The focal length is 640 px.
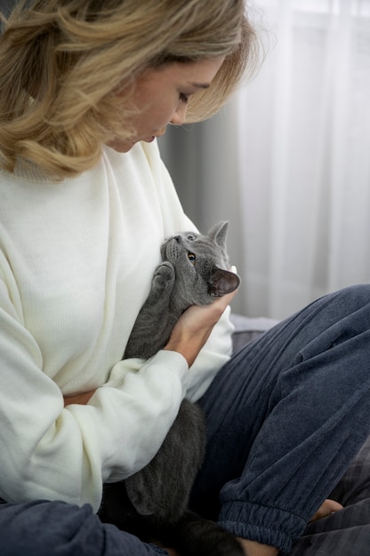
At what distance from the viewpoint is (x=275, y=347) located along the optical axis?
4.39ft

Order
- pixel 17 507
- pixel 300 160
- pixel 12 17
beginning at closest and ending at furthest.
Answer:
pixel 17 507 → pixel 12 17 → pixel 300 160

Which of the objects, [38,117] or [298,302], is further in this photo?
[298,302]

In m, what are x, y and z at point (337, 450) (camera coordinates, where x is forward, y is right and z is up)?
(1.15, 0.28, -0.31)

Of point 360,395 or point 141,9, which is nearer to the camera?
point 141,9

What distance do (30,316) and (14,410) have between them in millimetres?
162

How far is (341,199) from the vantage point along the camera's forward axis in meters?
2.44

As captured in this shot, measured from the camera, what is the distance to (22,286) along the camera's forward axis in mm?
1043

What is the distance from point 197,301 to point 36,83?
1.76 feet

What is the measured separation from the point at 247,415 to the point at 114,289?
1.29ft

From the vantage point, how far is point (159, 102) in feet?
3.51

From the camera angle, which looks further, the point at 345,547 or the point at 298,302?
the point at 298,302

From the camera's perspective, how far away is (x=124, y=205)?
1.26 meters

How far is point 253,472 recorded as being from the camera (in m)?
1.16

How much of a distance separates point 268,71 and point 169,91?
1.52 meters

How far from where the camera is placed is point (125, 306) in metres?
1.22

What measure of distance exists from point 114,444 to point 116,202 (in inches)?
17.9

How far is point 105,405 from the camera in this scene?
1.08 m

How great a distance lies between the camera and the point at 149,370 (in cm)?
116

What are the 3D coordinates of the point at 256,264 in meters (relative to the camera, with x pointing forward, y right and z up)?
(2.73, 0.31, 0.06)

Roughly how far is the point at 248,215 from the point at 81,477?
180cm

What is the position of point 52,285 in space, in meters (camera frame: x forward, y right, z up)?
(1.07, -0.22, -0.01)

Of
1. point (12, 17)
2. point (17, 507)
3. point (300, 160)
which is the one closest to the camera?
point (17, 507)
